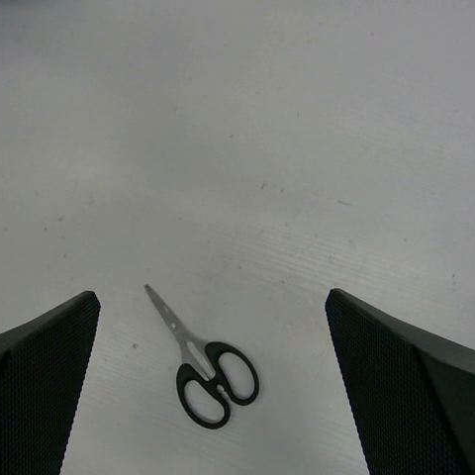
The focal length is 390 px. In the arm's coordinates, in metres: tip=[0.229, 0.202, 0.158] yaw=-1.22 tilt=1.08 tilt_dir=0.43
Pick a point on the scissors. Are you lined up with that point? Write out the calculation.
Scissors: pixel (191, 370)
Where the gripper would land, going straight down: (243, 305)
Error right in the picture: about -0.039 m
Error up in the picture: about -0.048 m
Picture right, in the arm's axes = (cos(yaw), sin(yaw)) = (cos(-1.22), sin(-1.22)) = (0.344, -0.939)
Picture up, in the arm's axes = (-sin(yaw), cos(yaw)) = (0.939, 0.344)
Move = error right * picture right + error up * picture up = -0.039 * (0.344, -0.939) + (-0.048) * (0.939, 0.344) = (-0.058, 0.020) m
Target = tip + move = (0.229, 0.202) + (-0.058, 0.020) = (0.171, 0.222) m
Distance to move = sqrt((-0.058)^2 + 0.020^2) = 0.061 m
Lined up (within 0.02 m)? 0.061 >= 0.02, so no
